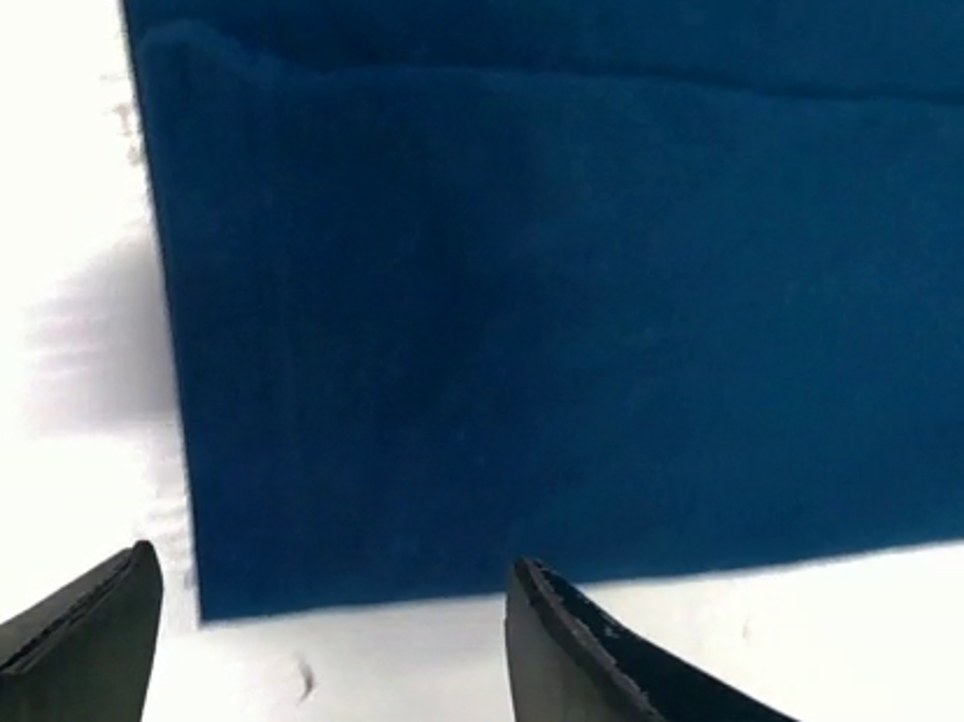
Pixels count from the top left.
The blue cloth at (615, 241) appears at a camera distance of 198 millimeters.
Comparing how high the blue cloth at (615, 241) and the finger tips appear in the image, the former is higher.
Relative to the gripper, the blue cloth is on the right.
